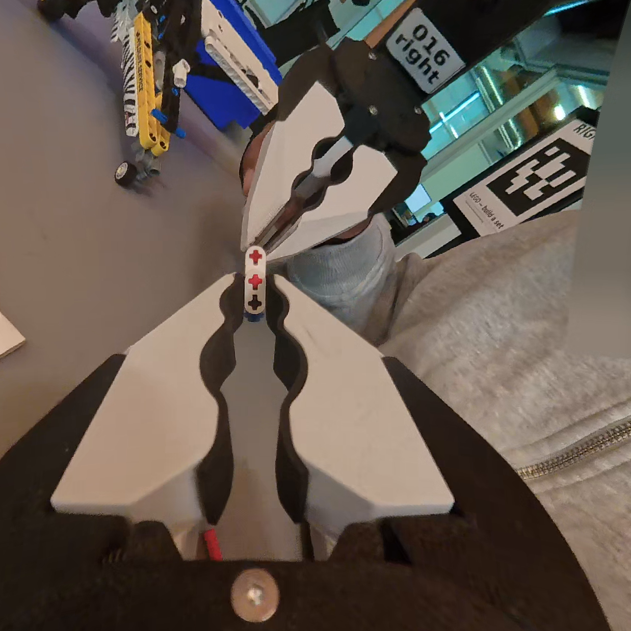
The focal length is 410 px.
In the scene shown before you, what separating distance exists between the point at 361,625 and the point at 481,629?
0.01 metres

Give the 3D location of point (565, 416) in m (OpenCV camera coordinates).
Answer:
(0.129, 0.053, 0.237)

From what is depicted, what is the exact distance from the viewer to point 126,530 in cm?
5.8

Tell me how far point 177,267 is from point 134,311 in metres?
0.06

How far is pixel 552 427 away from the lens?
0.24 metres

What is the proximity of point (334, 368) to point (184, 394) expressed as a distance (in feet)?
0.11

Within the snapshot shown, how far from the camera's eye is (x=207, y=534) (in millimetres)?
154

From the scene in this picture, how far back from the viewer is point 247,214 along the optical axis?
17.1cm

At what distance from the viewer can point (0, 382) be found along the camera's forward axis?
118 mm

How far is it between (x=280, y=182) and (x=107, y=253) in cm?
9.8

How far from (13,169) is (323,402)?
0.616ft

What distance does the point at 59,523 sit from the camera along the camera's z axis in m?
0.06

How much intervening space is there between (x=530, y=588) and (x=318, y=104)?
0.665 feet

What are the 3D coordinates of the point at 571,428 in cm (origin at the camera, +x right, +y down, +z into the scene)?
(12.8, 5.8, 23.1)

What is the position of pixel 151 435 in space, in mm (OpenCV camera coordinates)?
(-31, 22, 72)

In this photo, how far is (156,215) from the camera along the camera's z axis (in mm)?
264

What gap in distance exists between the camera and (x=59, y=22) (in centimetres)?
30.1

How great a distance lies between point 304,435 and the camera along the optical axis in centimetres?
7.6
